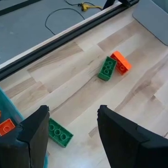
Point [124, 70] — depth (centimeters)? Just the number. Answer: 45
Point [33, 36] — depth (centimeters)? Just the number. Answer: 143
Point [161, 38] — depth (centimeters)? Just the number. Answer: 56
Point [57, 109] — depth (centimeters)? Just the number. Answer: 36
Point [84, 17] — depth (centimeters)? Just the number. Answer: 172
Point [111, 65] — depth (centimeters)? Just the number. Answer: 44
